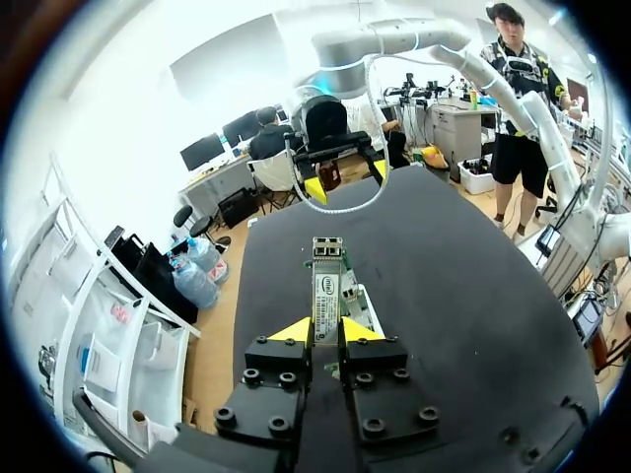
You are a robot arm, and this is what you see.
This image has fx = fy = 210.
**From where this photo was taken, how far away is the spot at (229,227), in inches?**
95.4 inches, roughly.

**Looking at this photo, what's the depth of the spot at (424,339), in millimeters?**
Around 291 millimeters.

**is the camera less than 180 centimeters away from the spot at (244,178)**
No

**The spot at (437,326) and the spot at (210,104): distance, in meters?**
I get 3.248 meters.

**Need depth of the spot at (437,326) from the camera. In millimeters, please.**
Close to 298 millimeters.

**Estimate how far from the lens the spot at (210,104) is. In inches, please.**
I'd say 82.3 inches.

